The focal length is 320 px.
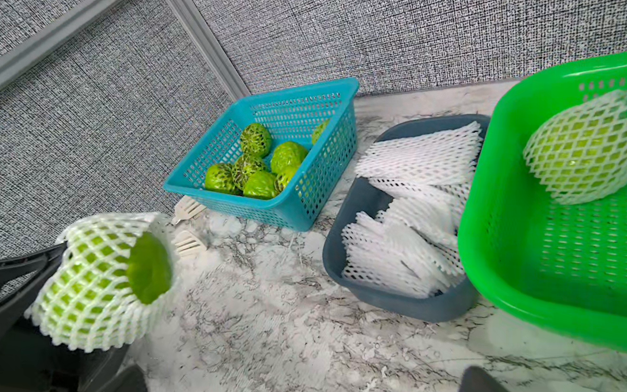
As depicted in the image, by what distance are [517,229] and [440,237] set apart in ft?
0.259

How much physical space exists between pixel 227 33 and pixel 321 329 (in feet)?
2.398

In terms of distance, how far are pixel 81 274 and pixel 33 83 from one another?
0.677 meters

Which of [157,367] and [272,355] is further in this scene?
[157,367]

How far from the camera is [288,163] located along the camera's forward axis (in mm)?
560

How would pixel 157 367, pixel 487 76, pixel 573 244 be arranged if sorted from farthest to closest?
pixel 487 76
pixel 157 367
pixel 573 244

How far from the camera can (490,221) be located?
0.280m

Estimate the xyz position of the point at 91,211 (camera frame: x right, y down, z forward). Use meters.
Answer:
(-0.513, 0.035, 0.723)

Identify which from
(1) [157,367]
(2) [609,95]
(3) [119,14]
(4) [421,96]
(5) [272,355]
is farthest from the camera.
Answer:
(3) [119,14]

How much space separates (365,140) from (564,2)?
0.319m

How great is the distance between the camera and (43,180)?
65.9 centimetres

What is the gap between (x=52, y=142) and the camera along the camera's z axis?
0.665 m

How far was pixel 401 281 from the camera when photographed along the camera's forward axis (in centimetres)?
31.1

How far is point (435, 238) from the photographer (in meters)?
0.319

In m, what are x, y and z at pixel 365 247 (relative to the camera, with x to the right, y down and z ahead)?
(0.057, 0.054, 0.355)

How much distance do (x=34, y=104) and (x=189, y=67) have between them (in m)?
0.357

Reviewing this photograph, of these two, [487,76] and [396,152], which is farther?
[487,76]

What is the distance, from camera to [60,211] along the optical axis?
2.235 ft

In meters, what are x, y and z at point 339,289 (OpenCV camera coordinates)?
(0.033, 0.115, 0.416)

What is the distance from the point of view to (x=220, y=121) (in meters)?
0.719

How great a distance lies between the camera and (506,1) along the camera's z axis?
17.89 inches

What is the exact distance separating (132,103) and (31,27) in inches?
8.34

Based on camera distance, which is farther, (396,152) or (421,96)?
(421,96)
